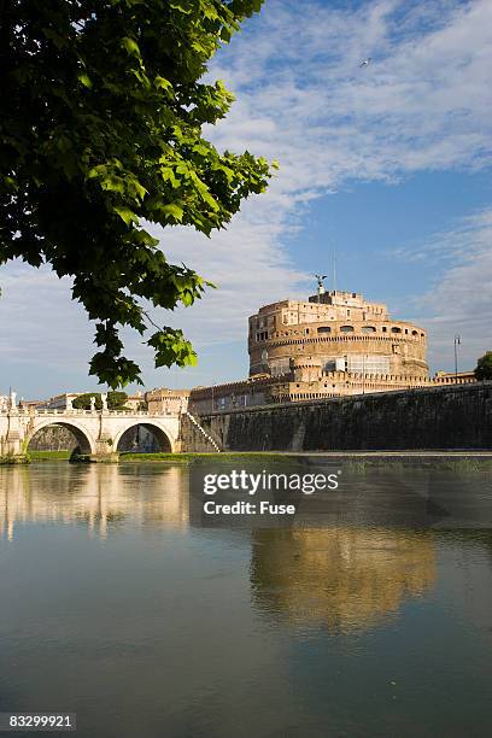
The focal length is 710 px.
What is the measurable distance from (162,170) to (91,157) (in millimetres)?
543

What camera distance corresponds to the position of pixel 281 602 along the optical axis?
9492mm

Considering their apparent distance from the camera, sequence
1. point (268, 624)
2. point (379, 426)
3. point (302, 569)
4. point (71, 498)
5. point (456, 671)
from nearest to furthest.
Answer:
point (456, 671), point (268, 624), point (302, 569), point (71, 498), point (379, 426)

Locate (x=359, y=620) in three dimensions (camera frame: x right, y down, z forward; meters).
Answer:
(1.37, 3.03, 8.54)

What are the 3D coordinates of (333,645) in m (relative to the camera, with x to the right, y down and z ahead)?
(0.94, 2.97, 7.61)

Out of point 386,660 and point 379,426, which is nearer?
point 386,660

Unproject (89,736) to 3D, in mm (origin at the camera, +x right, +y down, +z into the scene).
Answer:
(-1207, 2837, 5469)

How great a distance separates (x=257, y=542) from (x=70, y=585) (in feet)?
16.4

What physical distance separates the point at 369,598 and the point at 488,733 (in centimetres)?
409

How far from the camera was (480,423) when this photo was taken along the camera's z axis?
52.4 metres

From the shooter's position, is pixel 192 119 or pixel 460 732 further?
pixel 192 119

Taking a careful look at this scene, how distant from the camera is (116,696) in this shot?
630 centimetres

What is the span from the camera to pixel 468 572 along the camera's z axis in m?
11.2

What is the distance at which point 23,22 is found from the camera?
17.6 feet

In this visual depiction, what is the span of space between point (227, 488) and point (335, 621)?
85.2ft

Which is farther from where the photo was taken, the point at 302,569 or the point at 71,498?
the point at 71,498

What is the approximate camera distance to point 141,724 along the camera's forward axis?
224 inches

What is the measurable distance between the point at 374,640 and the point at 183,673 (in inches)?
87.0

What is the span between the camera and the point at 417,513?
64.2ft

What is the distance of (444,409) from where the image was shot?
185 feet

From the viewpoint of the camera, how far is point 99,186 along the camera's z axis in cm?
545

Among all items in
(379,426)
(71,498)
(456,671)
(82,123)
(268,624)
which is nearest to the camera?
(82,123)

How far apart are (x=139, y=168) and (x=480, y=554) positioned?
33.3 ft
